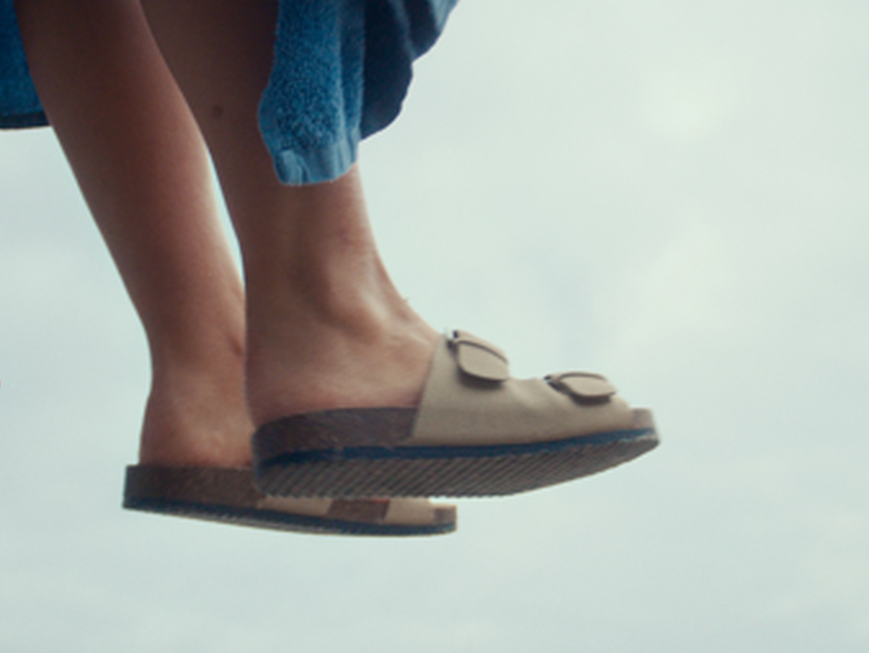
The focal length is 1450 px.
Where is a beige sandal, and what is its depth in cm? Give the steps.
Pixel: (460, 434)
Opposite edges: (259, 455), (651, 414)
Size in the image = √((651 − 259)² + (455 − 414)²) = 394 px
Actual size ≈ 24.9 cm
Distance = focal length × actual size / size in the image = 1450 × 24.9 / 394 = 91.6 cm
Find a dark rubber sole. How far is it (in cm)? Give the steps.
Pixel: (442, 468)
Opposite edges: (256, 473), (653, 447)
Size in the image = √((653 − 256)² + (473 − 447)²) = 398 px
Actual size ≈ 25.1 cm
Distance = focal length × actual size / size in the image = 1450 × 25.1 / 398 = 91.4 cm
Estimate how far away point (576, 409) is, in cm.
94.2
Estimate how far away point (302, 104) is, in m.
0.85
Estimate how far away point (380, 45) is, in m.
0.97
